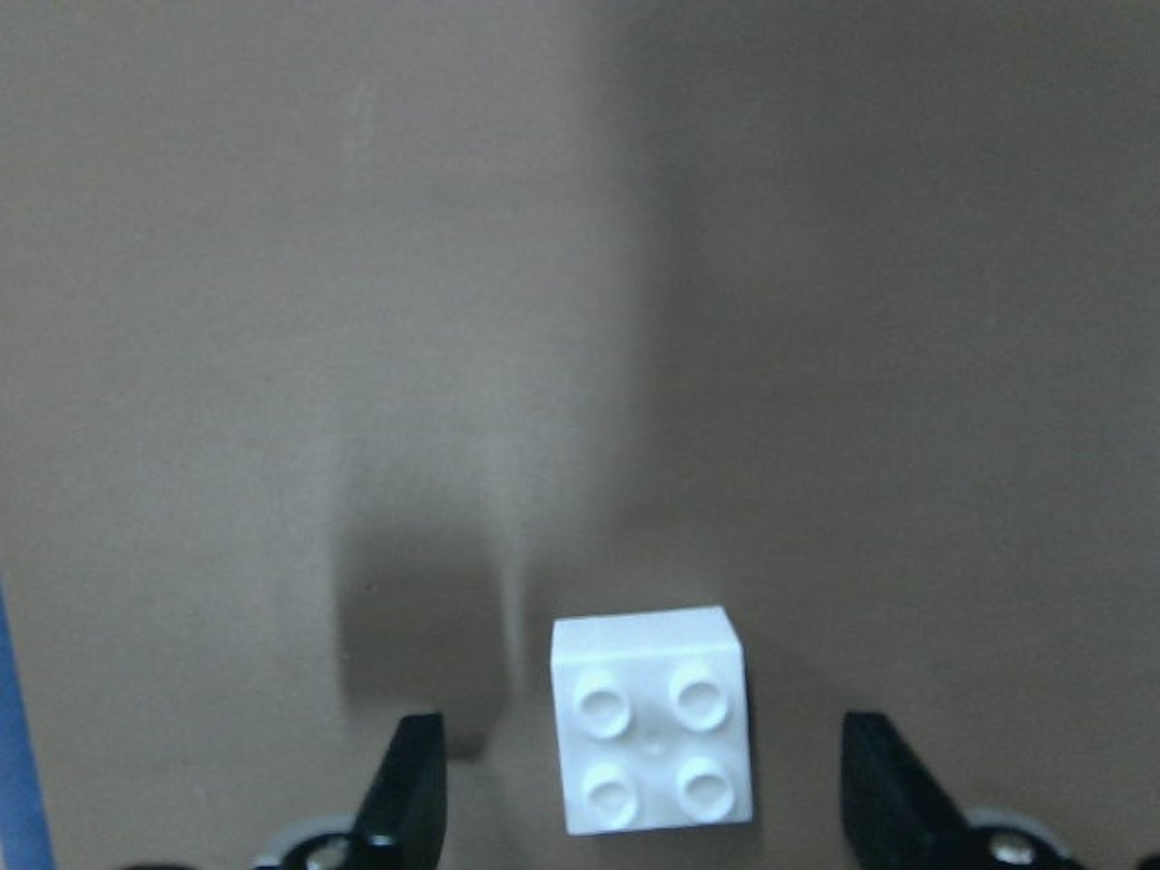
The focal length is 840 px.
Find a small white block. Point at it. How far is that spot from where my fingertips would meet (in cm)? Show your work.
Where the fingertips would meet: at (649, 740), depth ≈ 16.0 cm
Small white block: at (646, 684), depth ≈ 14.1 cm
Ahead = object depth − fingertip depth = 14.1 − 16.0 = -1.9 cm
Right of the fingertips ≈ -0.2 cm
Down from the fingertips ≈ -1.6 cm
Distance = √(ahead² + right² + down²) = √((-1.9)² + (-0.2)² + (-1.6)²) = 2.5 cm
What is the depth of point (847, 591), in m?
0.16
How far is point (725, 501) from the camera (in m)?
0.16
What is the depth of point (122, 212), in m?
0.15
